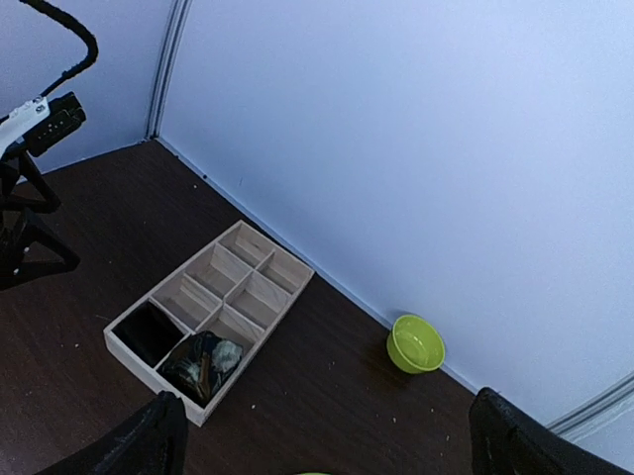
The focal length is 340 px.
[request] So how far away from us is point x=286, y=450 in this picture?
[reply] 37.4 cm.
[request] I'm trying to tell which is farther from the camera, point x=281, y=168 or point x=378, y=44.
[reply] Point x=281, y=168.
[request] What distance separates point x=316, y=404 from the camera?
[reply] 44.3 cm.
